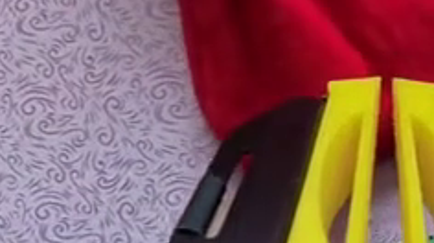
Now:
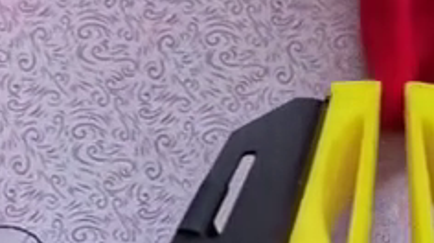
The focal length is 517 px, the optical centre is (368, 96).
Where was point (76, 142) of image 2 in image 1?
out of view
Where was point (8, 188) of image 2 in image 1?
out of view
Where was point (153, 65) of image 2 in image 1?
out of view
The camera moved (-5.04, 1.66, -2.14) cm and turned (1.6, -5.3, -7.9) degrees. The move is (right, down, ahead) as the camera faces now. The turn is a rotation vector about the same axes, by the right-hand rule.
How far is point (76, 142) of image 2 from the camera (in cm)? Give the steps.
Match in image 1: out of view, so can't triangulate
Estimated depth ~ 18.8 cm
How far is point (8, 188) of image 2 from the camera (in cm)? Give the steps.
Match in image 1: out of view, so can't triangulate
Estimated depth ~ 17.3 cm
